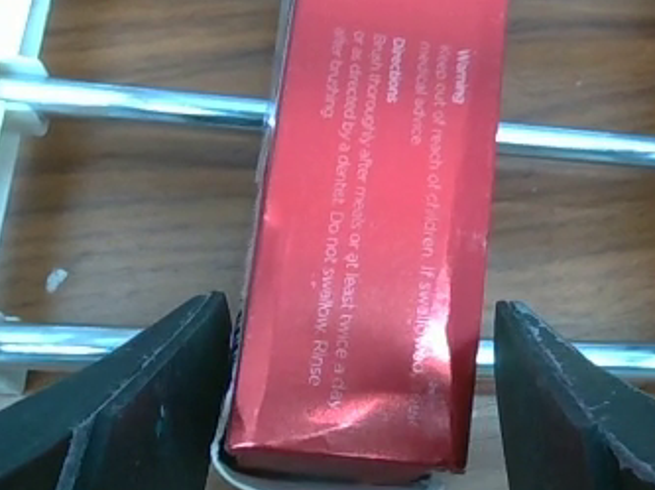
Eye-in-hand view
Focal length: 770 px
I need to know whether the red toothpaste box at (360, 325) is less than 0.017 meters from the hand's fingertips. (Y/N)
N.
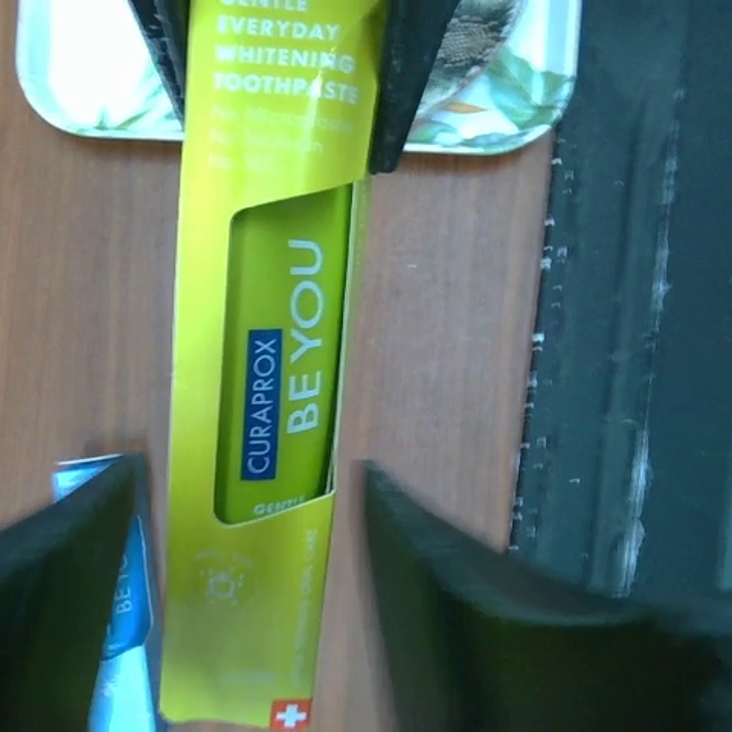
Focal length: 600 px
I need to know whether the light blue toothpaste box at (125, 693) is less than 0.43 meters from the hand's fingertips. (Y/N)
Y.
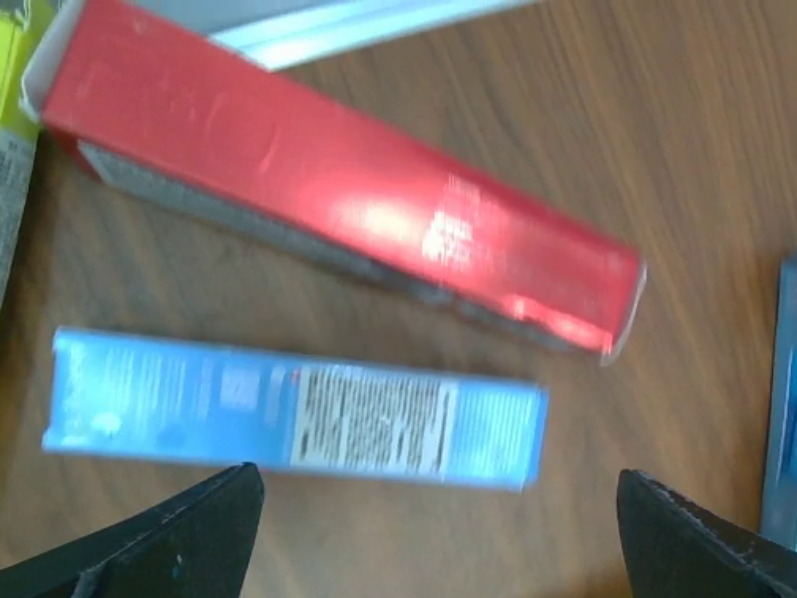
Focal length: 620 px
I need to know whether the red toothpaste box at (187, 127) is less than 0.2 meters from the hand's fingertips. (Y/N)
Y.
